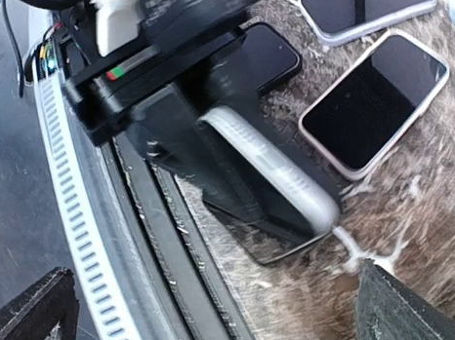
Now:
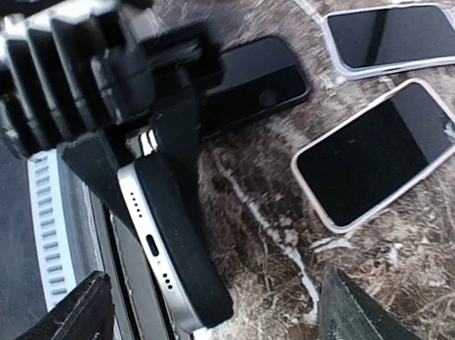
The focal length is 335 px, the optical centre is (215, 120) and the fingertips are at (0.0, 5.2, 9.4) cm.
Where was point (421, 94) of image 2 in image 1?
[402, 43]
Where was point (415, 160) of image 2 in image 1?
[410, 99]
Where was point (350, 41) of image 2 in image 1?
[327, 13]
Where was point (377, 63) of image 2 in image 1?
[356, 25]
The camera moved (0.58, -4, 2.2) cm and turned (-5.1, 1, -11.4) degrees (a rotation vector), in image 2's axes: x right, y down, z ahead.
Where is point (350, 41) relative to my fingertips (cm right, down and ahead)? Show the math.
Match in image 1: (327, 13)
Lens distortion: large, but it mostly cancels out here
Without the rotation = (327, 13) rotated by (5.1, -1, 11.4) degrees = (346, 5)
Parallax in y = 5 - 41 = -36 px
Pixels from centre = 5 - 120 = -115 px
Depth = (focal length × move down - pixels from centre × move ahead) / parallax = (335 × (-4) - (-115) × 2.2) / (-36) = (-1340 - (-253)) / (-36) = -1087 / (-36) = 30.2 cm
Right of the camera ≈ 13.1 cm
Down from the camera ≈ -7.7 cm
Offset = (right, down, depth) - fingertips = (13.1, -7.7, 30.2) - (0.0, 5.2, 9.4) = (13.1, -12.9, 20.8) cm
Between the fingers? no
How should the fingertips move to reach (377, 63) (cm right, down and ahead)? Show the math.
Match in image 1: (356, 25)
Lens distortion: large, but it mostly cancels out here
Without the rotation = (356, 25) rotated by (5.1, -1, 11.4) degrees = (372, 23)
Parallax in y = 23 - 63 = -40 px
Pixels from centre = 23 - 120 = -97 px
Depth = (focal length × move down - pixels from centre × move ahead) / parallax = (335 × (-4) - (-97) × 2.2) / (-40) = (-1340 - (-213.4)) / (-40) = -1126.6 / (-40) = 28.2 cm
Right of the camera ≈ 14.9 cm
Down from the camera ≈ -5.2 cm
Offset = (right, down, depth) - fingertips = (14.9, -5.2, 28.2) - (0.0, 5.2, 9.4) = (14.9, -10.4, 18.8) cm
Between the fingers? no
